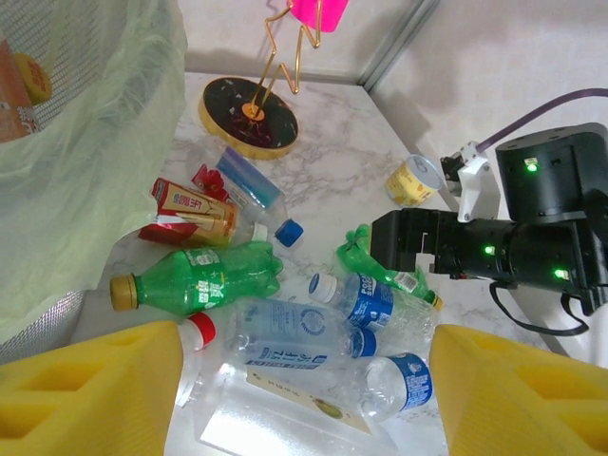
From the lens, point (507,172) is about 28.1 centimetres away.
In this image, the depth of point (56,91) is roughly 24.3 centimetres.
When point (366,255) and point (65,203) are compared by distance to the camera, the closer is point (65,203).
